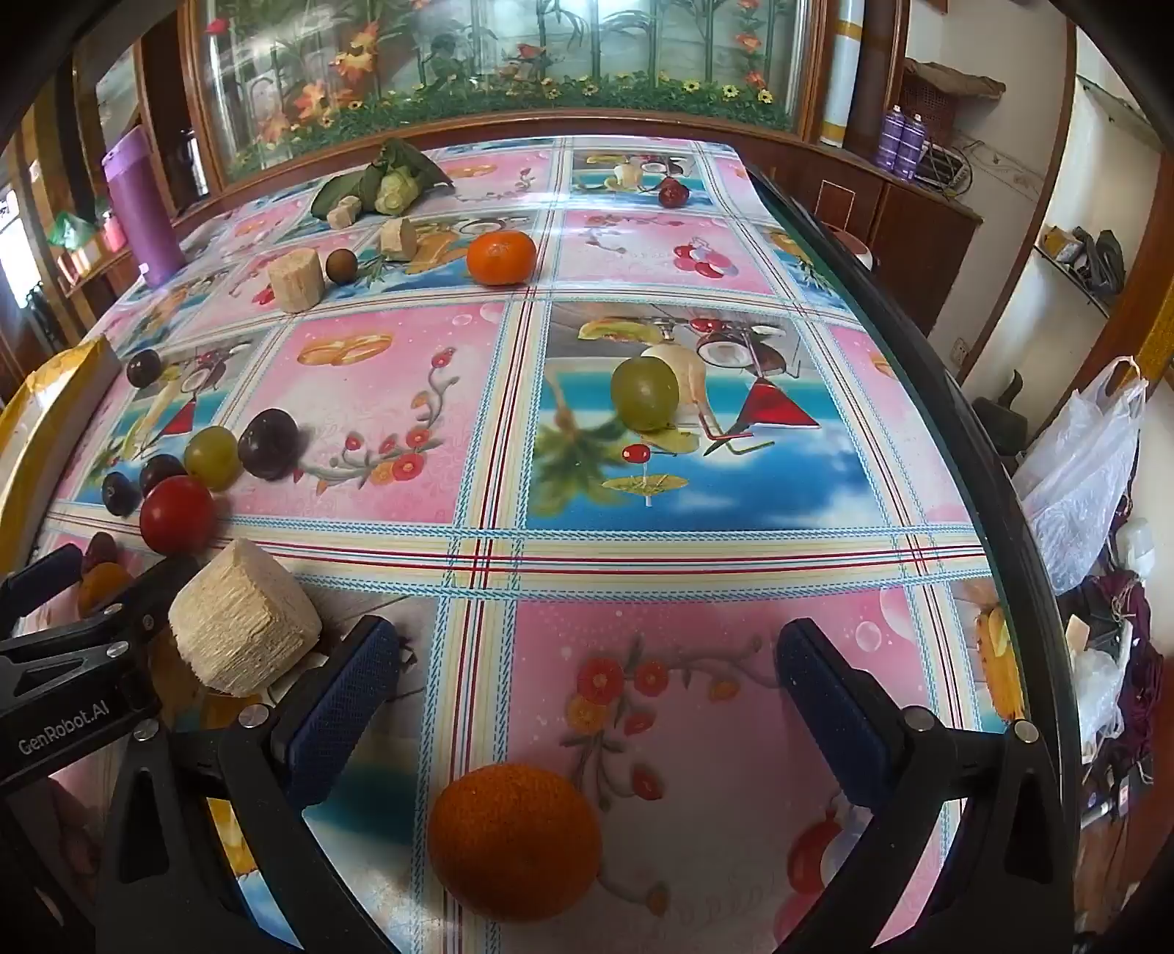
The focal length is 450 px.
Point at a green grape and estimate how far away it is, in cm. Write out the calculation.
Pixel: (646, 395)
Opposite edges: (640, 356), (649, 431)
Apparent span = sqrt((649 - 640)^2 + (431 - 356)^2) = 76 px
Physical span: about 2.6 cm
Depth = focal length * physical span / apparent span = 450 * 2.6 / 76 = 15.4 cm
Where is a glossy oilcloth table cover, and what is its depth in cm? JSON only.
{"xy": [588, 588], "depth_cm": 12.1}
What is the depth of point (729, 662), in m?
0.108
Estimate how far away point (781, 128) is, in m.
0.846
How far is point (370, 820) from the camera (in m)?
0.080
